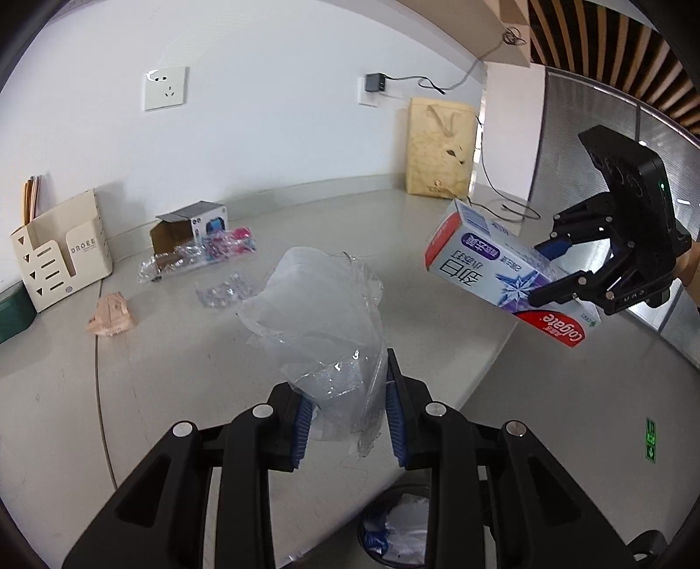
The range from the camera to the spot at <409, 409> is 77 mm.
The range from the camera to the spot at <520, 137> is 2042 mm.
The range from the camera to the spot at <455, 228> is 171 mm.
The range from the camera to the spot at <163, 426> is 173 mm.
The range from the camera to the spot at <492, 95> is 2002 mm.
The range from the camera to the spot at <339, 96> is 621 mm.
